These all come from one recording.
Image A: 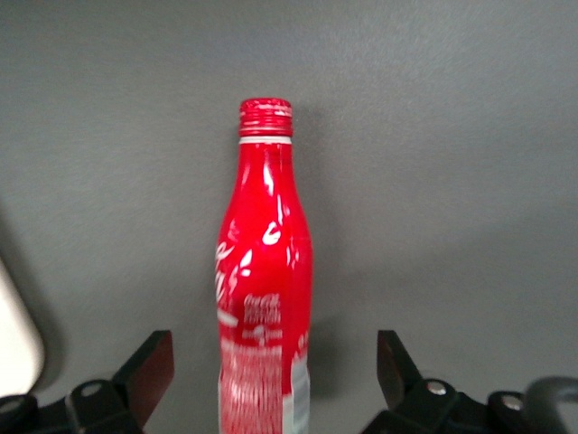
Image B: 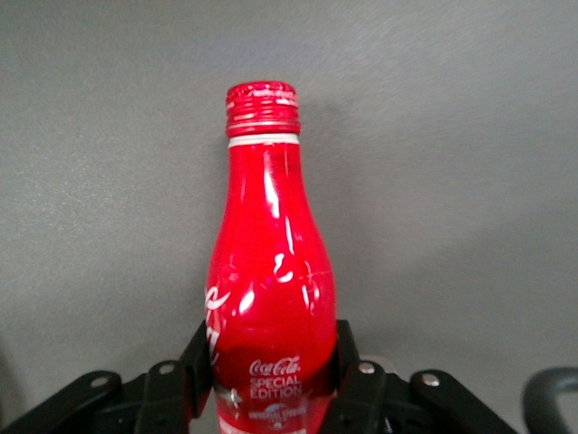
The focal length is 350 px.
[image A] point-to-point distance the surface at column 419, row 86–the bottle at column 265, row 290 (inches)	5.8
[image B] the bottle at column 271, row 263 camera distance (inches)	4.4
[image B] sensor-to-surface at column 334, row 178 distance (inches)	6.8
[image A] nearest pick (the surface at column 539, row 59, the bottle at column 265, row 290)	bottle at column 265, row 290
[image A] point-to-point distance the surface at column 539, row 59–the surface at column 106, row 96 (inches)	10.0
